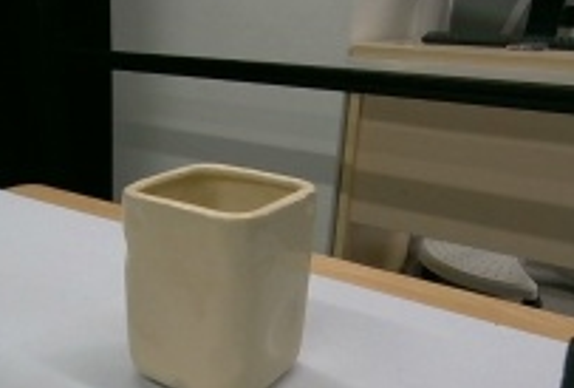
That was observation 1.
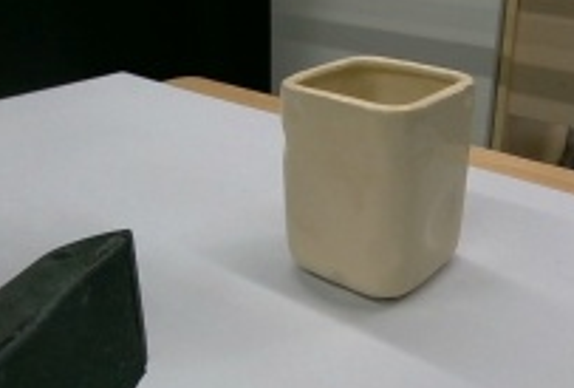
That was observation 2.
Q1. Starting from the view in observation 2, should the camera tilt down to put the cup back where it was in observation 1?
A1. no

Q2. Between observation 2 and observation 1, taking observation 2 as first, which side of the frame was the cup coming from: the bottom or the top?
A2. the top

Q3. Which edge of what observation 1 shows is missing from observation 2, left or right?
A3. right

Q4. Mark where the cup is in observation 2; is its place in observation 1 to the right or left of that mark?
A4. left

